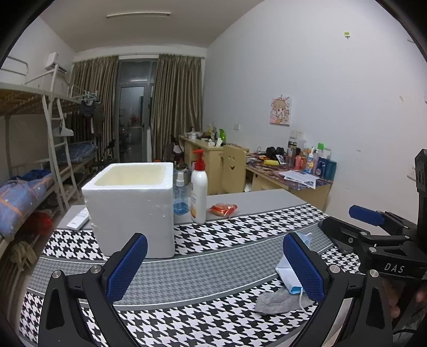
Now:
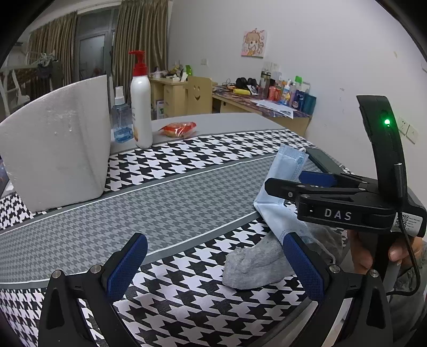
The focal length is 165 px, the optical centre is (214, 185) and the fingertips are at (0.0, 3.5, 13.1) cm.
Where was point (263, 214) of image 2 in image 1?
[280, 275]
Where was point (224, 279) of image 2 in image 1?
[256, 307]
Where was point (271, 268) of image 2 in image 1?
[282, 304]
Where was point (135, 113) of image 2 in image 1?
[195, 198]
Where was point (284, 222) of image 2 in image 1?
[292, 279]
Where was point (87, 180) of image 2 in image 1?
[167, 246]
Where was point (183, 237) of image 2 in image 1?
[232, 287]
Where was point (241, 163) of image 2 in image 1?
[270, 240]
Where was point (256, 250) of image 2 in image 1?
[274, 293]
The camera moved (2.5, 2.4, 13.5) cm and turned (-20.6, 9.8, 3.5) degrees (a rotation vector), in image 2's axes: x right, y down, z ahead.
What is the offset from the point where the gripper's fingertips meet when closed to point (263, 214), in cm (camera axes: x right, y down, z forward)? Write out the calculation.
In image 1: (280, 275)
Lens distortion: too large to triangulate
Depth by eye ~ 19.2 cm
Right of the camera ~ 5.9 cm
Down from the camera ~ 3.5 cm
From the fingertips = (right, down, depth) - fingertips = (5.9, 3.5, 19.2) - (0.0, 3.5, 13.1) = (5.9, 0.0, 6.1) cm
Between the fingers? no
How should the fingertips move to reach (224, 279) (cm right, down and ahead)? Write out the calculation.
In image 1: (256, 307)
Lens distortion: too large to triangulate
Depth by eye ~ 12.1 cm
Right of the camera ~ 0.8 cm
Down from the camera ~ 7.8 cm
From the fingertips = (right, down, depth) - fingertips = (0.8, 7.8, 12.1) - (0.0, 3.5, 13.1) = (0.8, 4.3, -1.0) cm
Between the fingers? no
